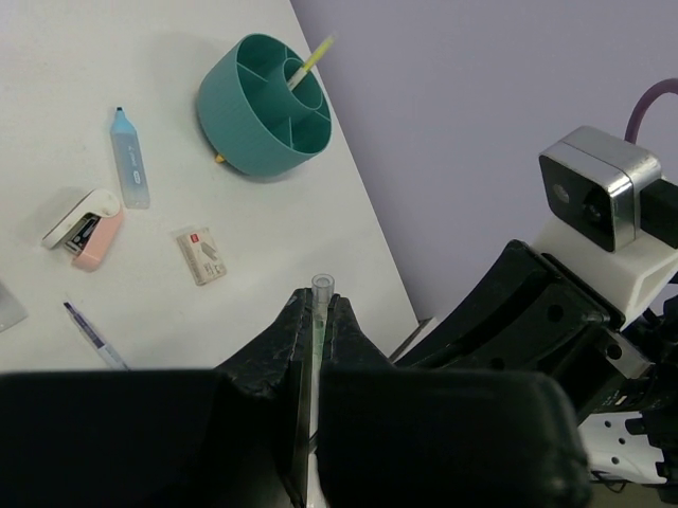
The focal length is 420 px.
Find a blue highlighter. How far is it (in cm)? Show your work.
Location: (128, 159)
Edges: (116, 161), (141, 156)
Size in the image = sqrt((141 - 116)**2 + (161 - 156)**2) = 25 px
Real size ~ 2.3 cm
Distance from the camera = focal length * real size / size in the image = 420 * 2.3 / 25 = 38.6 cm
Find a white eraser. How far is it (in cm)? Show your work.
Location: (202, 254)
Edges: (188, 228), (213, 280)
Size in the image = sqrt((213 - 188)**2 + (280 - 228)**2) = 58 px
Real size ~ 5.8 cm
Distance from the camera = focal length * real size / size in the image = 420 * 5.8 / 58 = 42.0 cm
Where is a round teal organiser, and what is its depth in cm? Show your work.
Location: (265, 105)
Edges: (227, 53), (296, 165)
Size in the image = sqrt((296 - 227)**2 + (165 - 53)**2) = 132 px
Real size ~ 13.6 cm
Distance from the camera = focal length * real size / size in the image = 420 * 13.6 / 132 = 43.3 cm
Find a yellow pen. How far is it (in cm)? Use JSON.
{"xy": [307, 66], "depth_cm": 46.8}
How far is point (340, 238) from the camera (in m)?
0.640
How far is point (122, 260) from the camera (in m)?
0.374
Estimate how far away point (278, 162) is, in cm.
47.5
